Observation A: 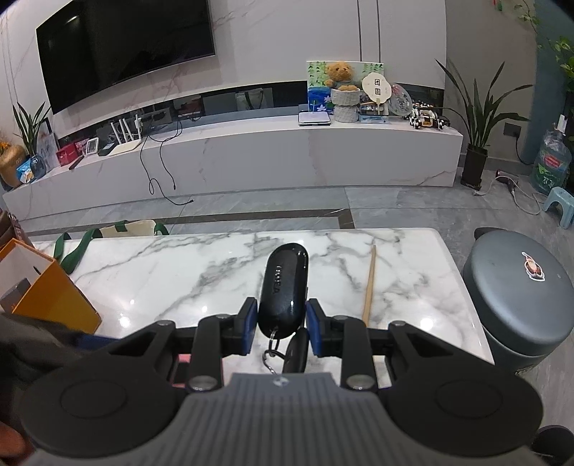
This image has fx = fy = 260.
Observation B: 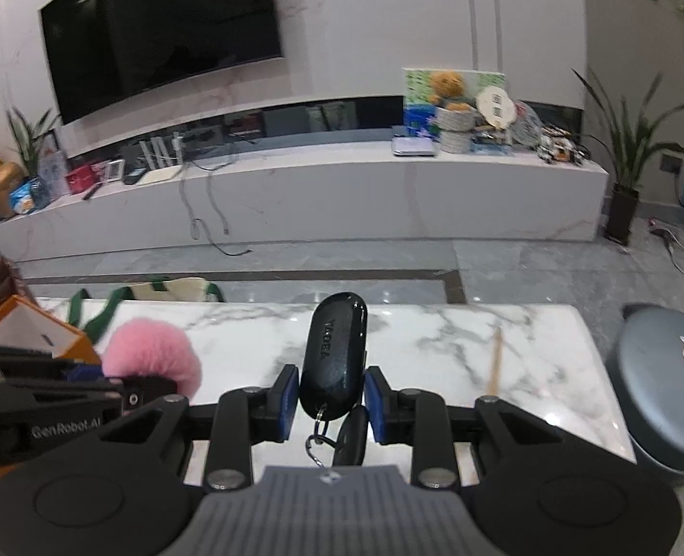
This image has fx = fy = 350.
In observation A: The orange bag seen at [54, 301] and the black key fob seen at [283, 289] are 281 mm apart.
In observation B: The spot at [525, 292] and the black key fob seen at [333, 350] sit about 1050 mm from each other.
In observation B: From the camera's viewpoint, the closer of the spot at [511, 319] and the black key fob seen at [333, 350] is the black key fob seen at [333, 350].
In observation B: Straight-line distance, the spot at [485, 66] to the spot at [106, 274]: 1798 mm.
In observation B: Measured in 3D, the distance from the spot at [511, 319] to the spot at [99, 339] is 532 mm.
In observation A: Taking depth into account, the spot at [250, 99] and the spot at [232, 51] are 296 mm apart.
